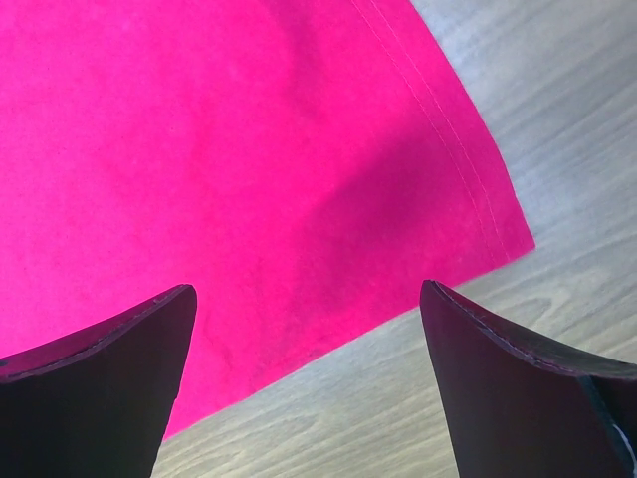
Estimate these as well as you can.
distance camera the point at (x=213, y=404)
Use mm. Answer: 255 mm.
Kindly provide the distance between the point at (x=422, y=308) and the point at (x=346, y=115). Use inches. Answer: 3.9 in.
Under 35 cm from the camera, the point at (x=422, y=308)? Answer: Yes.
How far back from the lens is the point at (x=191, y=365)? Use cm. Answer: 25.0 cm.
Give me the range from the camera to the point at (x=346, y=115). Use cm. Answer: 19.1 cm.
